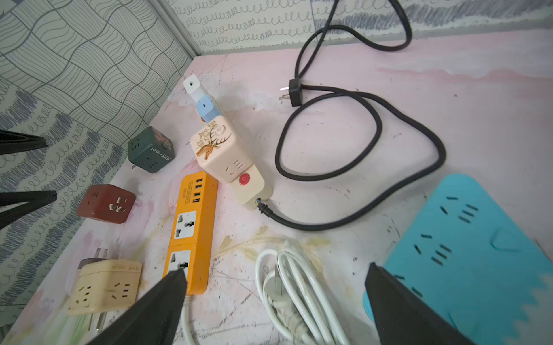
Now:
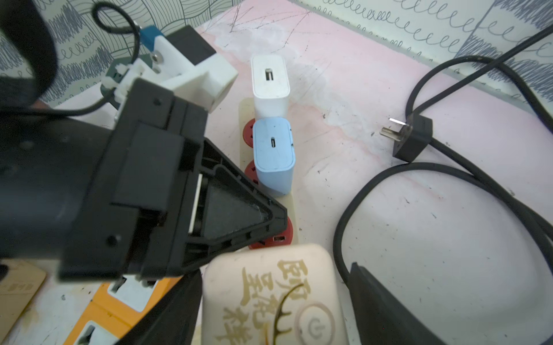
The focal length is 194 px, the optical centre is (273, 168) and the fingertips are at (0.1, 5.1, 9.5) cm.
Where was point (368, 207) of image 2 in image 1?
[289, 138]
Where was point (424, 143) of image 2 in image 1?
[298, 91]
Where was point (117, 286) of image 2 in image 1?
[177, 234]
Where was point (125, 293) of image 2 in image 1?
[182, 234]
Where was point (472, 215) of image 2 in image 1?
[340, 111]
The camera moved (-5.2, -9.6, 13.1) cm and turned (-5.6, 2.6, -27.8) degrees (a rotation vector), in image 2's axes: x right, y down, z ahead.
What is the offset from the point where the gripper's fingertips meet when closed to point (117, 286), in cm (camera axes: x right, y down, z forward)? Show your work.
Match in image 1: (177, 234)
Lens distortion: small
With the camera's turn undone = (177, 234) rotated by (5.6, -2.6, 27.8) degrees = (152, 161)
Parallax in y = 161 − 286 = -125 px
Pixels from centre = 161 − 168 = -7 px
Depth = (focal length × move down − pixels from centre × move ahead) ÷ parallax = (194 × (-9.6) − (-7) × 13.1) ÷ (-125) = (-1862.4 − (-91.7)) ÷ (-125) = -1770.7 ÷ (-125) = 14.2 cm
Right of the camera ≈ -11.5 cm
Down from the camera ≈ 8.1 cm
From the fingertips = (right, down, depth) − fingertips = (-11.5, 8.1, 14.2) − (0.1, 5.1, 9.5) = (-11.6, 3.0, 4.7) cm
Is that point where the fingertips would close? no
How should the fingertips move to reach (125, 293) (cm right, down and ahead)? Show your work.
Match in image 1: (182, 234)
Lens distortion: small
With the camera's turn undone = (182, 234) rotated by (5.6, -2.6, 27.8) degrees = (157, 164)
Parallax in y = 164 − 293 = -129 px
Pixels from centre = 164 − 168 = -4 px
Depth = (focal length × move down − pixels from centre × move ahead) ÷ parallax = (194 × (-9.6) − (-4) × 13.1) ÷ (-129) = (-1862.4 − (-52.4)) ÷ (-129) = -1810 ÷ (-129) = 14.0 cm
Right of the camera ≈ -10.8 cm
Down from the camera ≈ 8.4 cm
From the fingertips = (right, down, depth) − fingertips = (-10.8, 8.4, 14.0) − (0.1, 5.1, 9.5) = (-10.9, 3.3, 4.5) cm
Is that point where the fingertips would close? no
